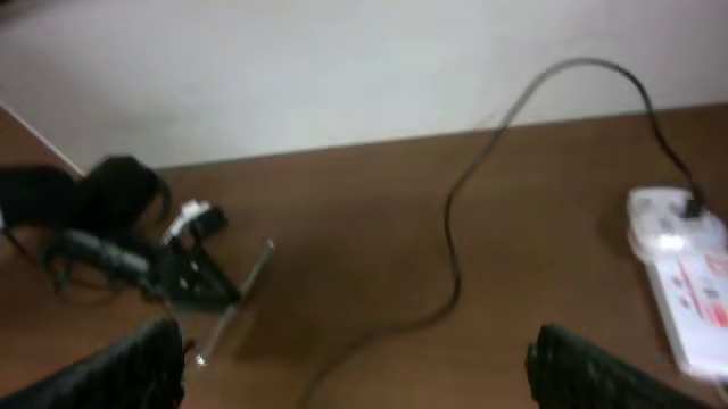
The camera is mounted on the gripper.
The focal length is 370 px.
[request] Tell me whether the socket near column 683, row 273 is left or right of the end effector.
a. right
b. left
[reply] a.
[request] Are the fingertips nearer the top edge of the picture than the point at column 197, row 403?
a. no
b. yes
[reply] b.
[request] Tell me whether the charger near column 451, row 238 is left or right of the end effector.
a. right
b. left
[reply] a.
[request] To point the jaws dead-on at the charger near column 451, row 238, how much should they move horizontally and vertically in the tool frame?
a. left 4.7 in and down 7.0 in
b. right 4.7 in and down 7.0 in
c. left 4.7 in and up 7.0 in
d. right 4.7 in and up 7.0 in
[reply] b.
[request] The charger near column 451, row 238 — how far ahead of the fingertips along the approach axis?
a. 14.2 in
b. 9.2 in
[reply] a.
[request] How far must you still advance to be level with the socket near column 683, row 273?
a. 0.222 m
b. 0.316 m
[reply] a.
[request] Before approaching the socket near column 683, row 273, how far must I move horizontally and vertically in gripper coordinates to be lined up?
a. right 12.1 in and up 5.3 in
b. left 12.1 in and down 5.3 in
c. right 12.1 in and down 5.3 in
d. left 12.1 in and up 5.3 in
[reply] c.
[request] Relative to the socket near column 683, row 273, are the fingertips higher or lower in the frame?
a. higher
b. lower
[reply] b.
